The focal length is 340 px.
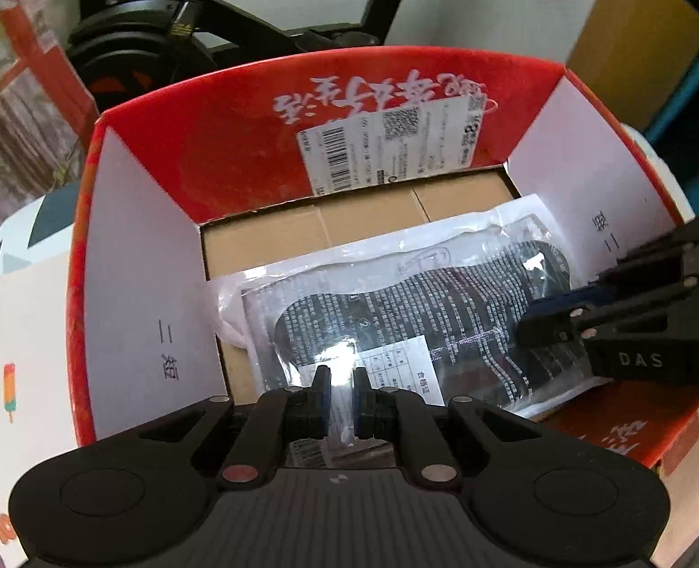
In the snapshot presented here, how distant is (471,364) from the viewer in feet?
0.587

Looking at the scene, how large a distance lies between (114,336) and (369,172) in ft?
0.622

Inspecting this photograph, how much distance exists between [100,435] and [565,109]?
0.317 meters

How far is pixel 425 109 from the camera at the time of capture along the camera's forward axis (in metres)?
0.190

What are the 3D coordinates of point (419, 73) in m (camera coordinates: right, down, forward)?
(0.041, -0.121, 0.165)

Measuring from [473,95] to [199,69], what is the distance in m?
0.617

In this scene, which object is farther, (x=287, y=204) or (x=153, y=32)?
(x=153, y=32)

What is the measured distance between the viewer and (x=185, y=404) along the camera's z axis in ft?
0.427

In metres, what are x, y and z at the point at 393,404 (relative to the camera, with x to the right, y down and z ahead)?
(0.013, 0.036, 0.097)

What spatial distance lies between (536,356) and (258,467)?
18.3 centimetres

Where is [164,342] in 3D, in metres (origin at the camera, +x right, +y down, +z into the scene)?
(-0.082, 0.026, 0.133)

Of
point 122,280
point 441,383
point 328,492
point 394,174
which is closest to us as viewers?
point 328,492

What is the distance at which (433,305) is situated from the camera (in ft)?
0.620

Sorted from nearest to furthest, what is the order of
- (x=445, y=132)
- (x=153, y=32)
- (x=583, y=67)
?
(x=445, y=132) < (x=583, y=67) < (x=153, y=32)

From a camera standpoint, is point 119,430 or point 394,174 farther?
point 394,174

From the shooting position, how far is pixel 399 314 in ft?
0.613

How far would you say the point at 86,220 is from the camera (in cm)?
9.9

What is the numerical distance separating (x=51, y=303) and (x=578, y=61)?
806 mm

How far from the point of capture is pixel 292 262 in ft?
0.660

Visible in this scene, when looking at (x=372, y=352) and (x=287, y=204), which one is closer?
(x=372, y=352)

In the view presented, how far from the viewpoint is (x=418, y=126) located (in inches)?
7.95

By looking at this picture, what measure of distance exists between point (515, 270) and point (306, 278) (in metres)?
0.135

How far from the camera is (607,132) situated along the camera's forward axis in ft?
0.534
